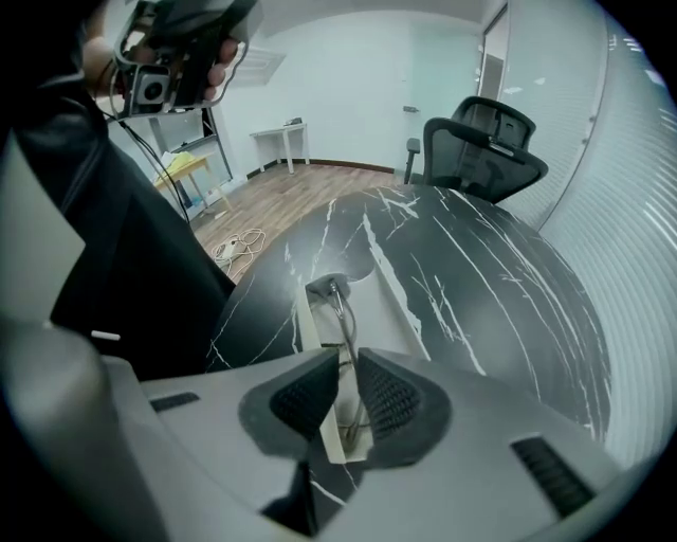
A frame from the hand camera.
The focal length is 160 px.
<question>the spot at pixel <407, 130> or the case at <305, 323> nearer to camera
Reply in plain English.</question>
<answer>In this photo, of the spot at pixel <407, 130> and the case at <305, 323>, the one closer to the camera is the case at <305, 323>.</answer>
<question>the spot at pixel <446, 208> or the spot at pixel <354, 286> nearer to camera
Reply in plain English.</question>
<answer>In this photo, of the spot at pixel <446, 208> and the spot at pixel <354, 286>, the one closer to the camera is the spot at pixel <354, 286>.</answer>
<question>the spot at pixel <238, 274> or the spot at pixel <461, 145> nearer to camera
Reply in plain English.</question>
<answer>In this photo, of the spot at pixel <238, 274> and the spot at pixel <461, 145>, the one closer to the camera is the spot at pixel <461, 145>.</answer>
<question>the spot at pixel <386, 192> or the spot at pixel <460, 331> nearer to camera
Reply in plain English.</question>
<answer>In this photo, of the spot at pixel <386, 192> and the spot at pixel <460, 331>, the one closer to the camera is the spot at pixel <460, 331>.</answer>
<question>Distance of the spot at pixel <407, 130> relative to the case at <305, 323>? Reply in plain English.</question>
<answer>Measured point to point, the case at <305, 323> and the spot at pixel <407, 130> are 2658 mm apart.</answer>
